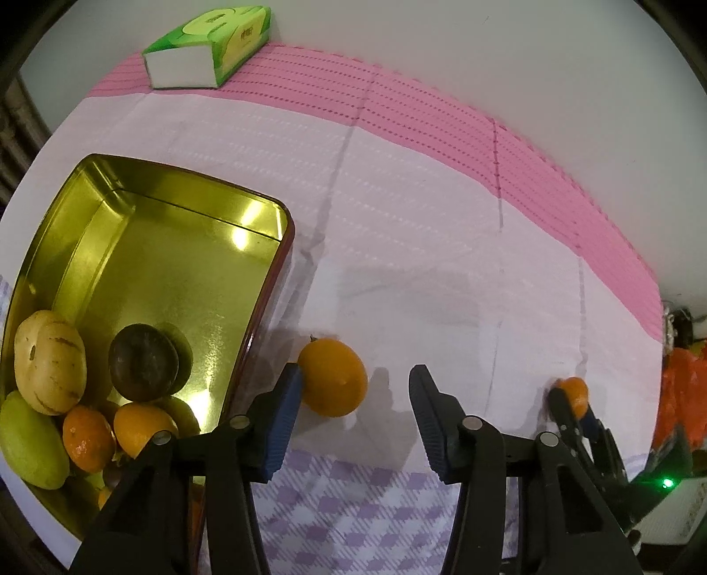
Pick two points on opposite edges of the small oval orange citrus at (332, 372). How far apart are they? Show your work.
Actual size: about 4.0 cm
Edges: (328, 337), (338, 417)
Apparent size = sqrt((338 - 328)^2 + (417 - 337)^2) = 81 px
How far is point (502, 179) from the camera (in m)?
0.235
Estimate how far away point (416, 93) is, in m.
0.238
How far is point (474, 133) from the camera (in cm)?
24.5
